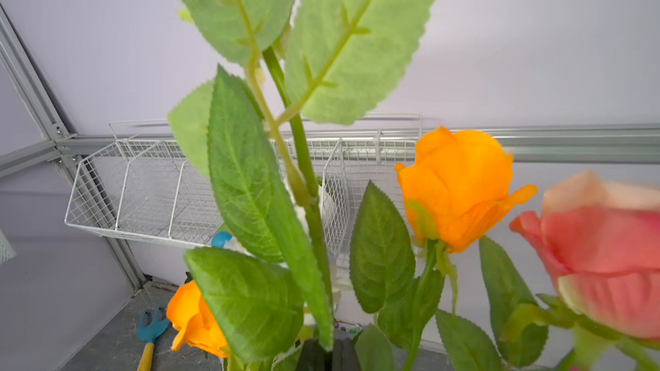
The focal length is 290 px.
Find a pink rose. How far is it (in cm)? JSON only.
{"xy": [637, 249], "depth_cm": 9.7}
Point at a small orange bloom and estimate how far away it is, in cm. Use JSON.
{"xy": [455, 184], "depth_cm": 13.9}
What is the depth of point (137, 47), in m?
0.474
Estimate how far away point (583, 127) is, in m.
0.314
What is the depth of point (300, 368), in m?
0.080
